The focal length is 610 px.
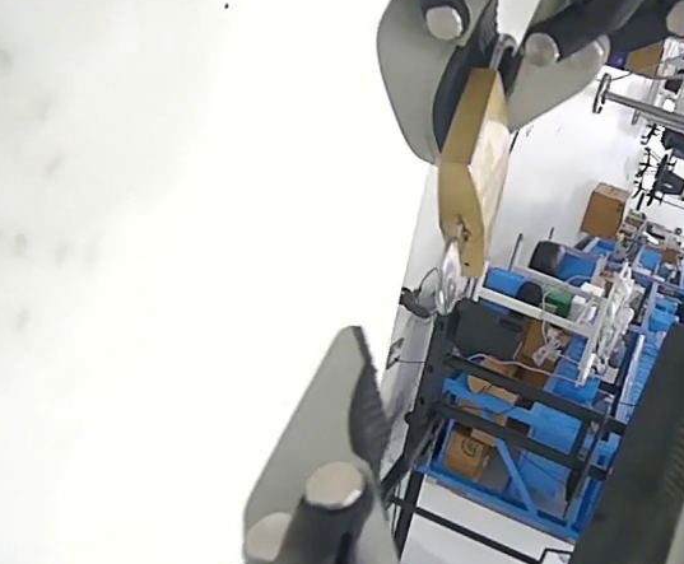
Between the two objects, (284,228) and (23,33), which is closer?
(23,33)

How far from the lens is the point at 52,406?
274 mm

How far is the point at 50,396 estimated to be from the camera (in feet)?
0.891

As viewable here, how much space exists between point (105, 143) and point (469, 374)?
2.522m

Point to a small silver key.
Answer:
[450, 280]

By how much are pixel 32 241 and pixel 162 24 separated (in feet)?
0.299

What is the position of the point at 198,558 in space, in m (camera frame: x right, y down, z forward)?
(-0.095, 0.183, 0.418)

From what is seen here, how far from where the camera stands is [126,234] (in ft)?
0.898

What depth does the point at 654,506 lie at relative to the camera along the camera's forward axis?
2100 mm

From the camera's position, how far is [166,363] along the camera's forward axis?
0.322 m

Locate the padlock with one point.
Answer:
(469, 162)

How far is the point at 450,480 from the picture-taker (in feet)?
10.013

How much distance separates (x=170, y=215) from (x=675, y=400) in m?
2.191

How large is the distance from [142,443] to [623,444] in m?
2.218

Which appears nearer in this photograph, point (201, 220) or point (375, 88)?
point (201, 220)

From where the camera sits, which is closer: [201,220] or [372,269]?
[201,220]

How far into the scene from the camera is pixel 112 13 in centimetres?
23.4

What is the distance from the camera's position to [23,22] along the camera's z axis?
21.2 cm

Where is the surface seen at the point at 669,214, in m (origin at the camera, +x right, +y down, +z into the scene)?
(3.849, -0.839, 6.630)
